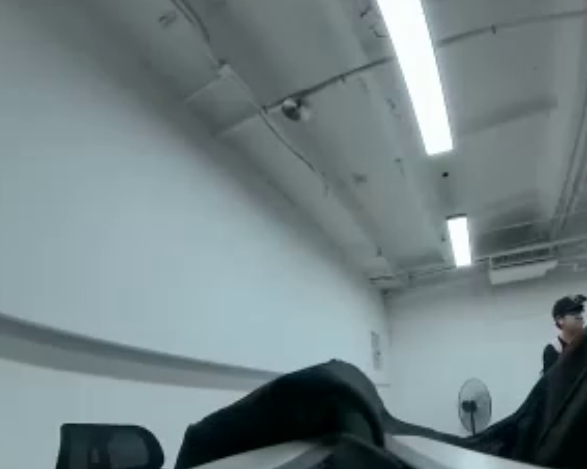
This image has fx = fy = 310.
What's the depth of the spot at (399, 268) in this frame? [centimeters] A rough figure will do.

409 cm.

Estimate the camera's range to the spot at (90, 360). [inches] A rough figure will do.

48 in.

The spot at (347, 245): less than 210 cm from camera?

No.

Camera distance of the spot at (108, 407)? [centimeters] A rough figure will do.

121 cm.

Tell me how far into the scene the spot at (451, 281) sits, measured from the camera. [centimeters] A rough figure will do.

422 cm.

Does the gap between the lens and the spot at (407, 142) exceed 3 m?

No.

